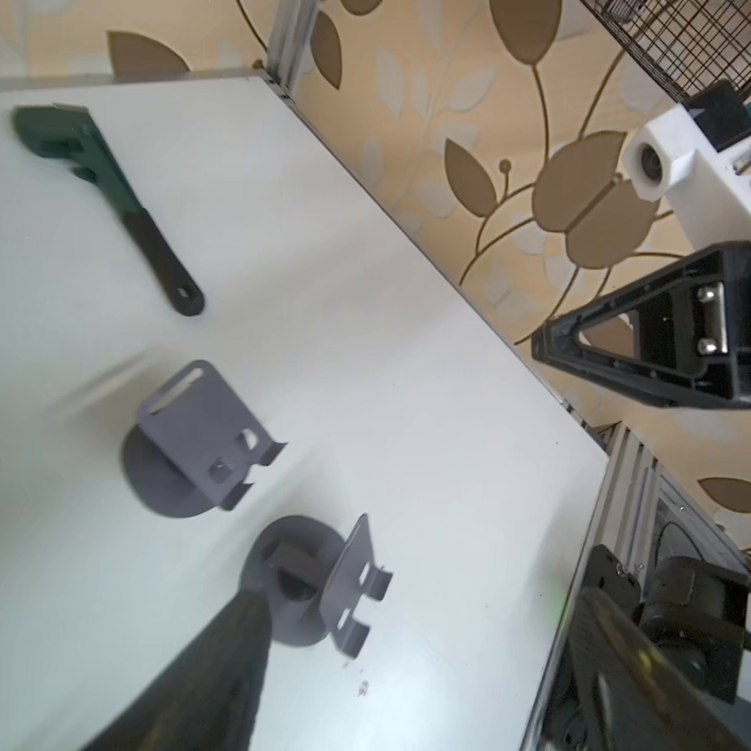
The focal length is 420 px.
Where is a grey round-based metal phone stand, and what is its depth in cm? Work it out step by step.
Pixel: (312, 572)
Edges: (245, 563), (385, 591)
Size in pixels = √((385 − 245)² + (591 − 563)²) = 143 px
True size ≈ 10.9 cm
Distance from the camera = focal length × true size ÷ size in pixels = 420 × 10.9 ÷ 143 = 32.0 cm
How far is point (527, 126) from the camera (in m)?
0.527
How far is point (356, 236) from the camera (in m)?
0.532
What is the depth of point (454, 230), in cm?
64.6
